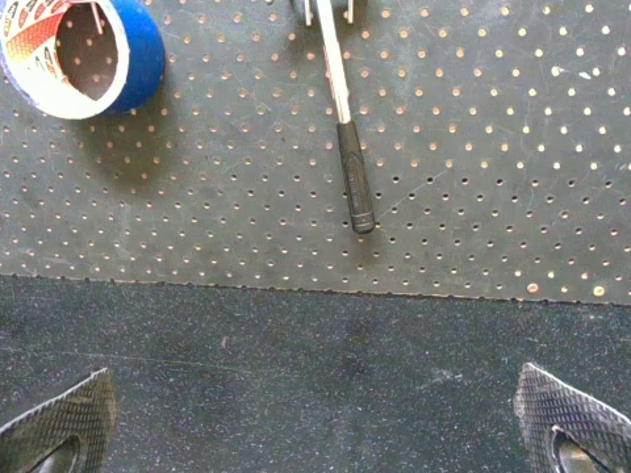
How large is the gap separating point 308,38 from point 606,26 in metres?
0.190

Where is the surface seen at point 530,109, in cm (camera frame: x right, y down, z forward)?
(14.9, -8.8, 29.5)

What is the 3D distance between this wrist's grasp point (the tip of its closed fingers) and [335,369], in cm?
21.6

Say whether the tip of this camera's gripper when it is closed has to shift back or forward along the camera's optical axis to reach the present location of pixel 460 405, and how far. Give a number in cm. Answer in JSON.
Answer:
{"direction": "forward", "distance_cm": 17.6}

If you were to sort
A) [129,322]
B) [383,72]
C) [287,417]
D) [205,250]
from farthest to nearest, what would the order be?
[205,250] > [129,322] > [383,72] > [287,417]

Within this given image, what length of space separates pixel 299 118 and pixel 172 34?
0.108m

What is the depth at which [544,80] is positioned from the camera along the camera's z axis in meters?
0.286

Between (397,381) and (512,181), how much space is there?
0.169 m

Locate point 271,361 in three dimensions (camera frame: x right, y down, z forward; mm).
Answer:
(-32, 90, 308)

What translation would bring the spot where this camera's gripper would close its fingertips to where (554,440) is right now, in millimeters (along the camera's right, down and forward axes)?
(46, 10, -14)

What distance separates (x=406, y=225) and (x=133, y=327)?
234 millimetres

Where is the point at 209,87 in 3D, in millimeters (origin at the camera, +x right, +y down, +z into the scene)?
(-80, -112, 324)

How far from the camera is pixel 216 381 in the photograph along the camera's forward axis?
29.2 centimetres

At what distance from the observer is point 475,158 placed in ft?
1.038

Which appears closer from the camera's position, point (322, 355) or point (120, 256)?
point (322, 355)

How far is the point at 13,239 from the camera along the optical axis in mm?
425

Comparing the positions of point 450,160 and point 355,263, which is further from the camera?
point 355,263

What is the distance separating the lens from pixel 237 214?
0.372 m

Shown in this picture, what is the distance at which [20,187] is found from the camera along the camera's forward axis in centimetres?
39.5

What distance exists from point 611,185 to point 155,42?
0.344 meters

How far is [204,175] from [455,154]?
0.661 feet

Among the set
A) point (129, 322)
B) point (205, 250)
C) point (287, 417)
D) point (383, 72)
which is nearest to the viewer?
point (287, 417)

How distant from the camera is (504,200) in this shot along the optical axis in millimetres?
327

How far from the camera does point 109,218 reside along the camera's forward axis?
397 millimetres

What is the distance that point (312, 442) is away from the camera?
0.840 feet

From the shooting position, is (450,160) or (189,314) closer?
(450,160)

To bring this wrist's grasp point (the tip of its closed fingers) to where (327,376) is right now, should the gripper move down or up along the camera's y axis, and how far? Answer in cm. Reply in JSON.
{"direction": "down", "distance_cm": 6.8}
